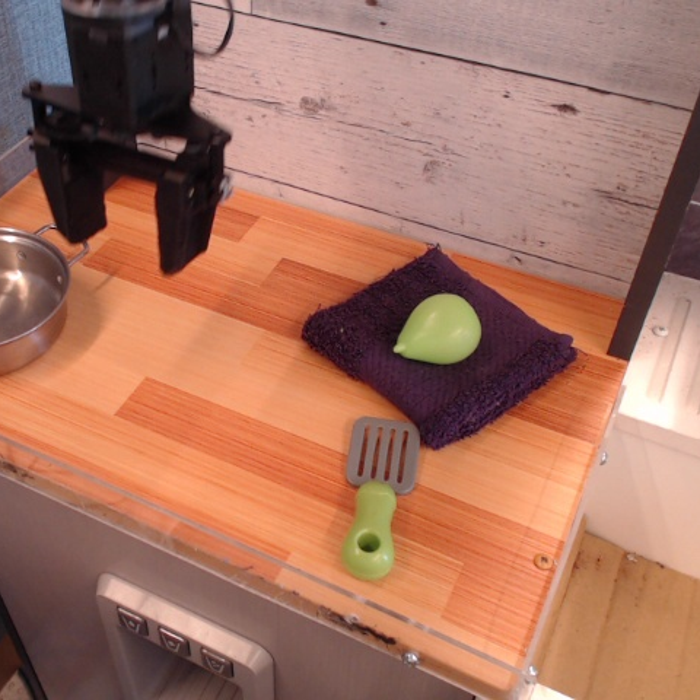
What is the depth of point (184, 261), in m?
0.38
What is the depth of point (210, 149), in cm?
35.2
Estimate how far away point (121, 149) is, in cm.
37.9
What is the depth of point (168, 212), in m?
0.36
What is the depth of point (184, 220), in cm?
36.4
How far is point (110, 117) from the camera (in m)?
0.36
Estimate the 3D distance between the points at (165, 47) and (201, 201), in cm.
6.3
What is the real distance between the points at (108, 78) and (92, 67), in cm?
0.8
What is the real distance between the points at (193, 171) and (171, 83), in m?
0.04
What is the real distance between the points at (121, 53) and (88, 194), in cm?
8.5
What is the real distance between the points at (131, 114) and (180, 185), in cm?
3.4
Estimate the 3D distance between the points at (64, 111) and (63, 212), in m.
0.05
